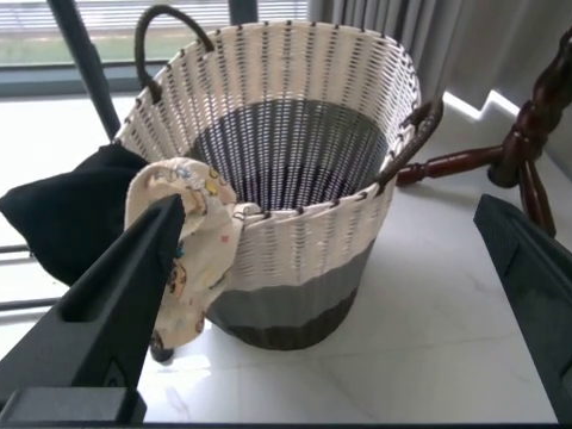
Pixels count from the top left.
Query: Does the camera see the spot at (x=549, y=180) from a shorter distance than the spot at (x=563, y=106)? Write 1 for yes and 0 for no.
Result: 0
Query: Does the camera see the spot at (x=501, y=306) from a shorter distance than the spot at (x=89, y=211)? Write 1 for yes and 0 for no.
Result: 0
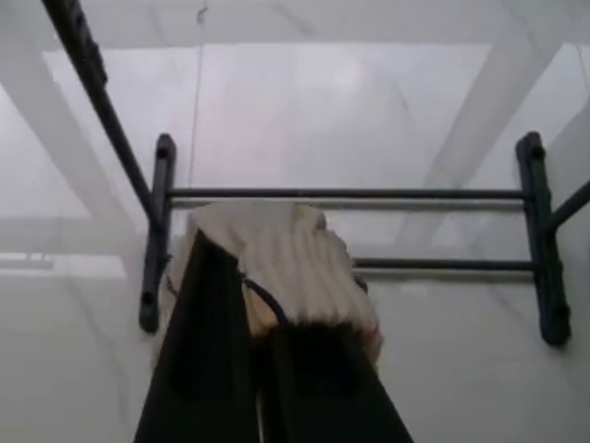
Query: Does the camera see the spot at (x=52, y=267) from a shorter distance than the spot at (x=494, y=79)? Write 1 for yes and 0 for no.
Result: 1
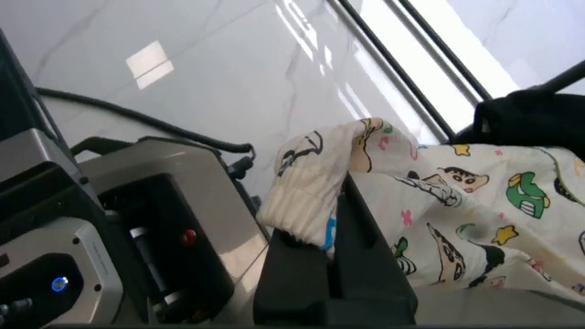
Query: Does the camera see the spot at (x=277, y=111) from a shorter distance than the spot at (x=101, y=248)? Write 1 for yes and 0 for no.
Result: 0
